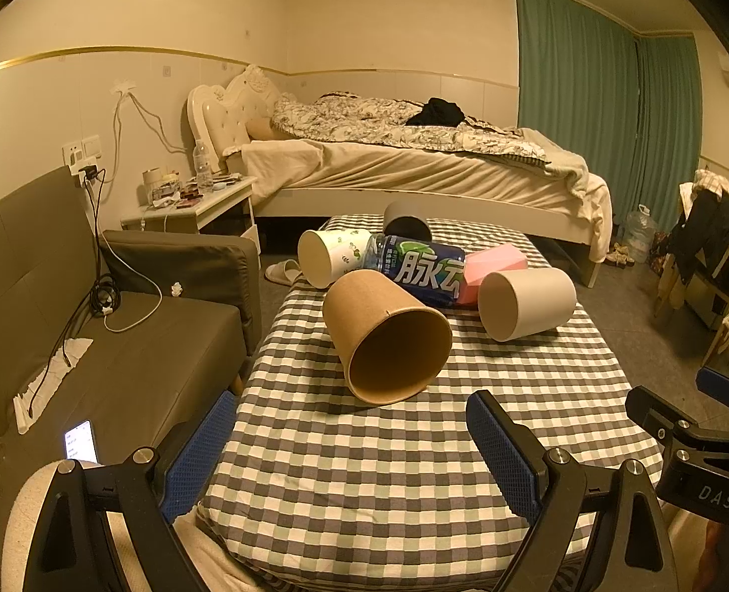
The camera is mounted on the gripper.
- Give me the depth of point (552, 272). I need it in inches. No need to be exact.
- approximately 11 inches
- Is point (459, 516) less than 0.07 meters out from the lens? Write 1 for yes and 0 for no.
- 0
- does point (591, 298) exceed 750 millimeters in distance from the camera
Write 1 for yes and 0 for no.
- 1
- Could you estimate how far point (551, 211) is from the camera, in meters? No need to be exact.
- approximately 1.21 meters
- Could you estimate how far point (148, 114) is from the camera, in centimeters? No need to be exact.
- approximately 87 centimeters
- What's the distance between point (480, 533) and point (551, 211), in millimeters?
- approximately 1451 millimeters
